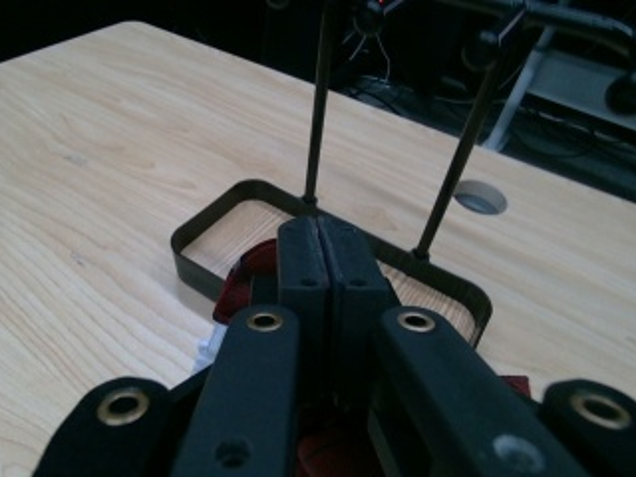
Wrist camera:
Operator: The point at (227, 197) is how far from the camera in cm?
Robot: about 32.6 centimeters
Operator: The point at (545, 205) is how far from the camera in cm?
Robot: about 40.7 centimeters
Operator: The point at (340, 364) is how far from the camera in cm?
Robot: about 8.2 centimeters
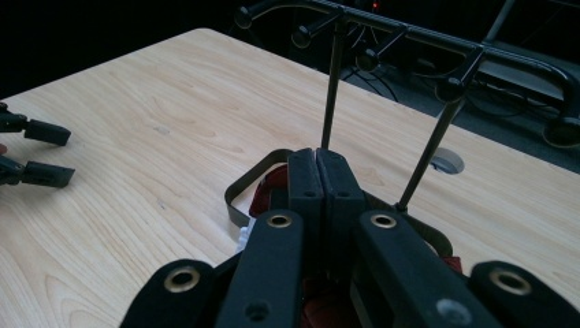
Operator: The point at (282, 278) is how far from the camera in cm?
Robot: about 5.5 centimeters
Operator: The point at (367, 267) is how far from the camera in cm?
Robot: about 7.1 centimeters
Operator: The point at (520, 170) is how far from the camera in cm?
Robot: about 37.0 centimeters
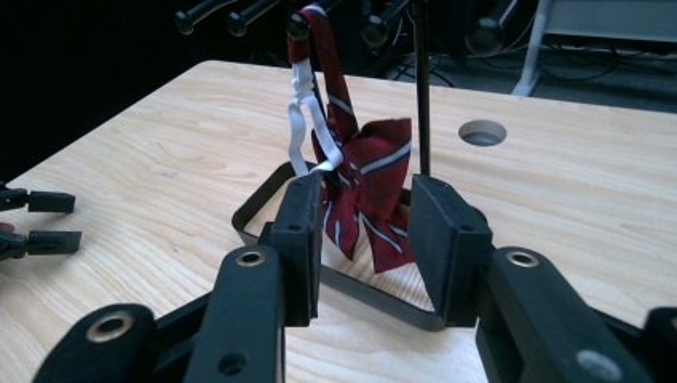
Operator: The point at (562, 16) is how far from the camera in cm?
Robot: about 128.3 centimeters
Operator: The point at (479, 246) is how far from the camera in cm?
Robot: about 7.4 centimeters
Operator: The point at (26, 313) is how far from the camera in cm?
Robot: about 31.0 centimeters
